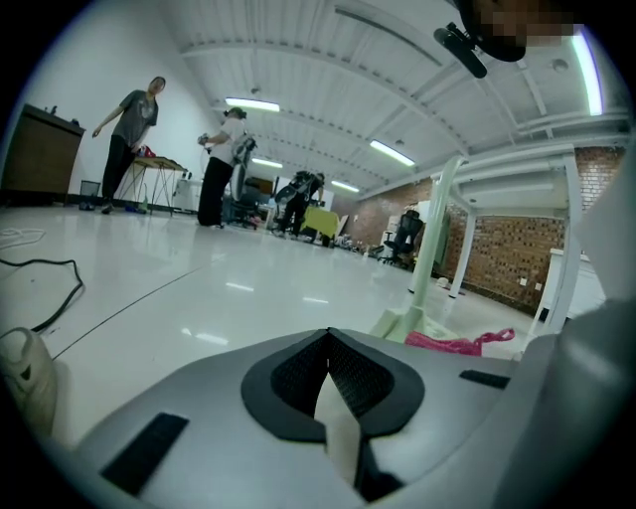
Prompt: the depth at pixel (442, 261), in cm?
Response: Maybe 225.2 centimetres.

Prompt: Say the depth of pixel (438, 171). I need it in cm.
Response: Its depth is about 286.0 centimetres.

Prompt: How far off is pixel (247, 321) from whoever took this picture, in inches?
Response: Close to 9.9 inches.

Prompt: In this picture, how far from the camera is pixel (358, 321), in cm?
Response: Depth: 36.5 centimetres.

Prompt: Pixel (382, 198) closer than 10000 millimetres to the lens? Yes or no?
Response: yes

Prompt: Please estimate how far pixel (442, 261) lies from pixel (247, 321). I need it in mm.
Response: Looks like 3004 millimetres.

